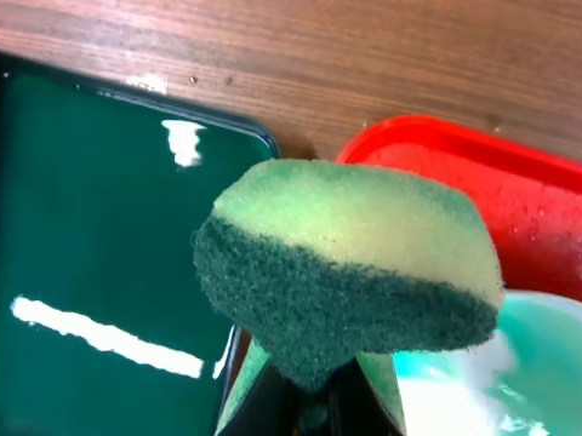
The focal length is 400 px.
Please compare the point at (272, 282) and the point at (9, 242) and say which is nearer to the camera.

point at (272, 282)

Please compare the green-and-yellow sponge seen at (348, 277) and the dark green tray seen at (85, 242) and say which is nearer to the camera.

green-and-yellow sponge

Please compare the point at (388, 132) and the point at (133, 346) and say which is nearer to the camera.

point at (388, 132)

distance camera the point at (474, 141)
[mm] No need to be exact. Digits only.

213

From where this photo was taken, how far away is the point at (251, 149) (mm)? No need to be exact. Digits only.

237

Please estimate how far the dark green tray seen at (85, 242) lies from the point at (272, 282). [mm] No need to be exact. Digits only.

237

